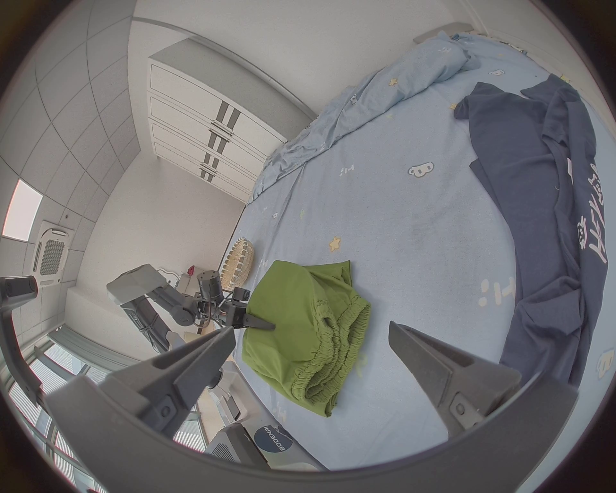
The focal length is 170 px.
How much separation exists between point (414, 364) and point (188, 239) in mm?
3812

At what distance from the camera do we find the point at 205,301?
0.364 metres

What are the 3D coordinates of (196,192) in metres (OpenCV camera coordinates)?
(-2.257, -1.122, 2.899)

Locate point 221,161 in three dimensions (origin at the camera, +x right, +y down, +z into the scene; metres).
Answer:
(-1.037, -1.031, 1.722)

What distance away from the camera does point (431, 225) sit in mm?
221

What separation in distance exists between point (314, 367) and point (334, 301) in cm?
10.7

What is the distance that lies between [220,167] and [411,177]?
2214 mm

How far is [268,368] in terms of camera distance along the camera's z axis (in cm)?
25.1

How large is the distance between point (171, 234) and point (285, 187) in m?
3.260

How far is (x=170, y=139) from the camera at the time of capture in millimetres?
1432

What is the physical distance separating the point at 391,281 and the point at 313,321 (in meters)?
0.148

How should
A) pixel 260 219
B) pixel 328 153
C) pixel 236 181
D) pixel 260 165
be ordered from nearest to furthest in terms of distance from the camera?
1. pixel 328 153
2. pixel 260 219
3. pixel 260 165
4. pixel 236 181

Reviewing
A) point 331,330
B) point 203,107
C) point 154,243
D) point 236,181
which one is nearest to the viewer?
point 331,330

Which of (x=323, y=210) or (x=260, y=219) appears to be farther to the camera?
(x=260, y=219)

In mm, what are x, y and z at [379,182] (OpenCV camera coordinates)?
(161, -146, 341)

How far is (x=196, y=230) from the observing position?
3002 mm

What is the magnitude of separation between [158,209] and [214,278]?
11.884 feet

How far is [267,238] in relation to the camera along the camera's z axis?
70.2 cm

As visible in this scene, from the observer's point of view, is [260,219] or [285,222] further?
[260,219]

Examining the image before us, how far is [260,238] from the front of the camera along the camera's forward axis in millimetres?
772

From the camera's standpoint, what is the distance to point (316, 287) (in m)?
0.267

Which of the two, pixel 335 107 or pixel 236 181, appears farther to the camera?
pixel 236 181

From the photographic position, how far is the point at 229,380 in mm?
414
